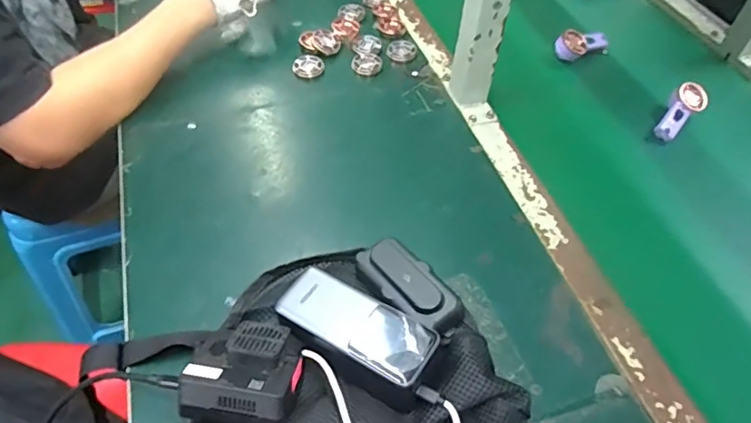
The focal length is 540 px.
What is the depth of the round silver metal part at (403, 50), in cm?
74.3
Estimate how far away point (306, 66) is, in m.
0.71
